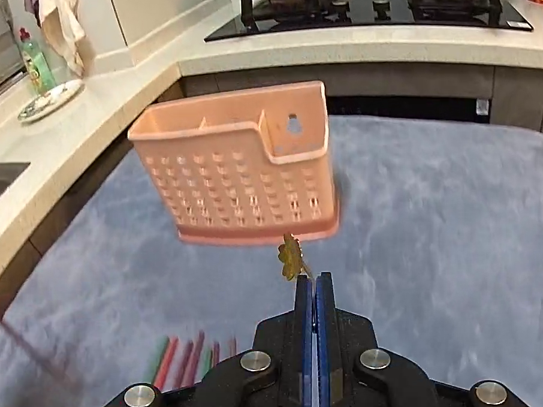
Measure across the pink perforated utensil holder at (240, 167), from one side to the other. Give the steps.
True size ~ 16.0 cm
Opposite edges: (223, 93), (241, 243)
Size in the image = sqrt((241 - 223)**2 + (243 - 93)**2) = 151 px
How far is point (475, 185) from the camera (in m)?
0.411
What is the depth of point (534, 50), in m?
0.563
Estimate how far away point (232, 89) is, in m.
0.803
